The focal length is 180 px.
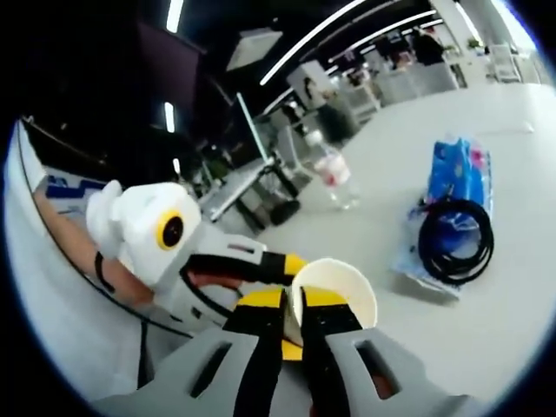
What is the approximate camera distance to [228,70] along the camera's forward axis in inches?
107.72

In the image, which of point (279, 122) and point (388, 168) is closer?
point (388, 168)

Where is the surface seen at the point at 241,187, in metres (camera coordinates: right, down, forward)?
(-0.132, -0.047, 0.516)

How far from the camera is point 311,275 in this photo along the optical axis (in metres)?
0.117

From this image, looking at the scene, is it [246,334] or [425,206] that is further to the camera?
[425,206]

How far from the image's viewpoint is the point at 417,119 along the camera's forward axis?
512 millimetres

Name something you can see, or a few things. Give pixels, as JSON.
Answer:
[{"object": "clear plastic bottle", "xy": [335, 170]}]

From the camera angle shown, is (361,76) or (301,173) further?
(361,76)

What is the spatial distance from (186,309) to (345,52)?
12.892 feet

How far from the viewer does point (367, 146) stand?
59.7 centimetres

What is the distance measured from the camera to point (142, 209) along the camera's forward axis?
0.083m

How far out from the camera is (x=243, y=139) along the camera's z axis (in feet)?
1.947

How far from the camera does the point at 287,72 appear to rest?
3.396 meters

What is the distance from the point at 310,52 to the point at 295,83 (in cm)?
82.8

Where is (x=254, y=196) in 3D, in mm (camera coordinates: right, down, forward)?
(-395, -85, 2253)

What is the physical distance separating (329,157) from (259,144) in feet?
0.896

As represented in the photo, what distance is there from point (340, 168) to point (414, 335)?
30.5 centimetres

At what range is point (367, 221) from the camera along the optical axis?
0.315 meters
